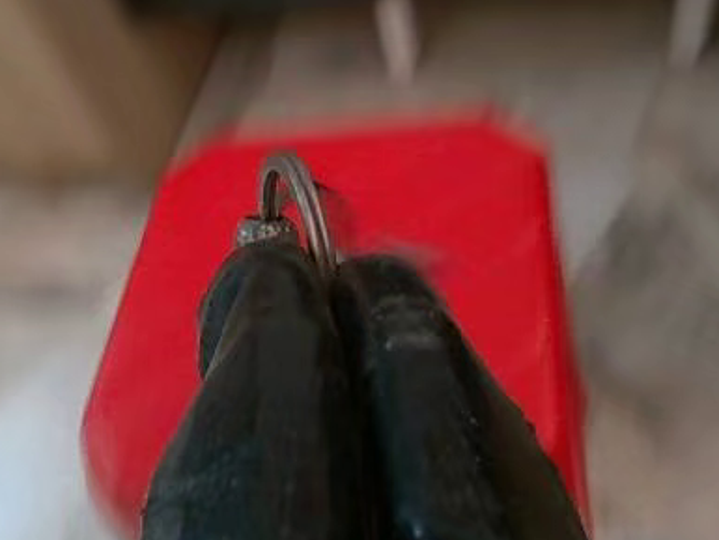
How far is the surface at (574, 468) away from the surface at (495, 395), in meters? Leave out the unit.
Answer: 0.350
How far is the surface at (139, 397) away from the surface at (641, 393), in meters? Leave out the unit.
Answer: 0.614
How far is the surface at (617, 333) away from the surface at (499, 210), in meters? Leave out the unit.
Answer: 0.500
Which has the larger depth value, the surface at (495, 395) or the surface at (641, 393)?
Answer: surface at (641, 393)
What's the depth of the surface at (574, 468) in this frame, in meters? Leave out the unit.
Answer: 0.391
I'd like to know which is nearer the camera: the surface at (495, 292) or the surface at (617, 333).
Answer: surface at (495, 292)
What is the distance between the camera and the surface at (499, 210), in meters? Leave out the unit.
Answer: 0.454
Less than 0.2 meters between the lens and the surface at (139, 397)? Answer yes or no.
Answer: no
